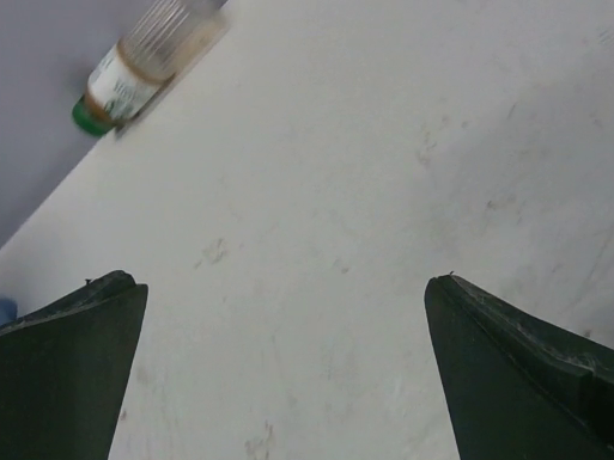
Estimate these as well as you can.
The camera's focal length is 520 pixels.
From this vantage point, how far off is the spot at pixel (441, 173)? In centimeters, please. 28.5
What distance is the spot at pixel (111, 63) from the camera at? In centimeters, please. 44.5
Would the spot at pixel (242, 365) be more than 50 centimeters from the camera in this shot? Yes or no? No
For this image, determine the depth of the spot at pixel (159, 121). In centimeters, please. 47.2
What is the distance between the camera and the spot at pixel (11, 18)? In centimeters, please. 41.2
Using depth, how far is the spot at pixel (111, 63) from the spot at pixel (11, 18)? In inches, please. 3.3
